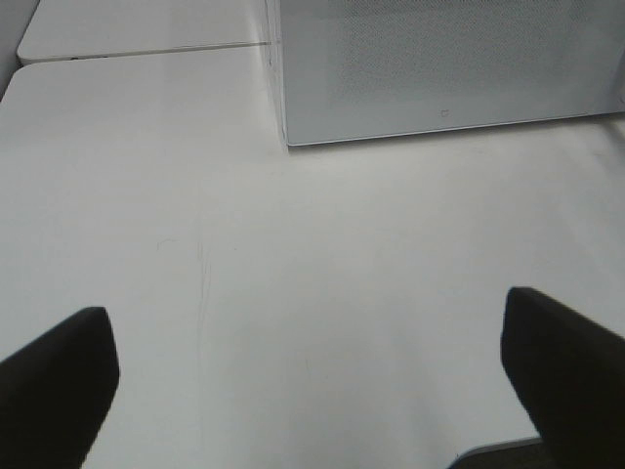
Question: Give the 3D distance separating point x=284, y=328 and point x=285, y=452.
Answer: 3.7in

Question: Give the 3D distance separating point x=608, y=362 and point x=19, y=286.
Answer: 18.2in

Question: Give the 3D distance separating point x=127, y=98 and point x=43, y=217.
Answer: 7.9in

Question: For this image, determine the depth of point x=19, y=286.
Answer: 16.8in

